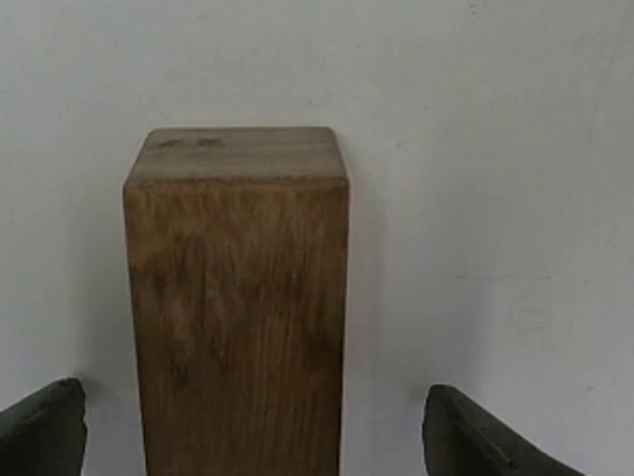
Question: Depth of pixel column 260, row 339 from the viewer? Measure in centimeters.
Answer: 11.5

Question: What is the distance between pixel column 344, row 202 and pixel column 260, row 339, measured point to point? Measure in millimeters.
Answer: 23

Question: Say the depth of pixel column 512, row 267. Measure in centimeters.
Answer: 14.4

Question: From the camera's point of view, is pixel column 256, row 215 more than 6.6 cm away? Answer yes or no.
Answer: Yes.

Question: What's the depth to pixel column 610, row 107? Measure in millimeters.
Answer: 134

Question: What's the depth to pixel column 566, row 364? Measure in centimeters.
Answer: 15.2

